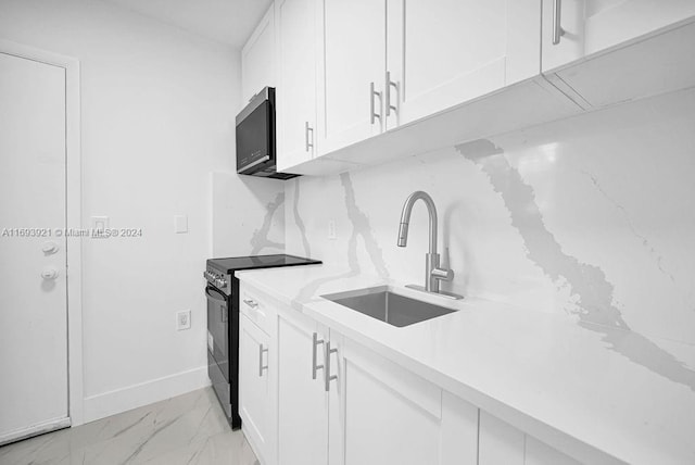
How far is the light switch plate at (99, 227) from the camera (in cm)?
190.9
